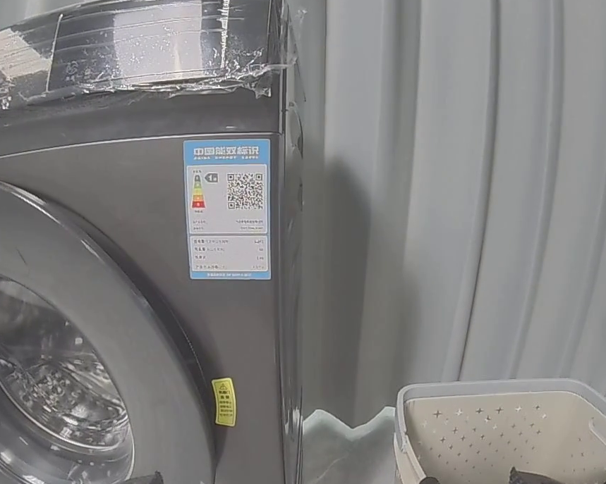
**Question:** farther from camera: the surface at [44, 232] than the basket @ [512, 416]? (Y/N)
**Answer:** N

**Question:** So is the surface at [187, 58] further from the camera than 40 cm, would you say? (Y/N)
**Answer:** N

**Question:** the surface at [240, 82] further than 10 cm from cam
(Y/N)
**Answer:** Y

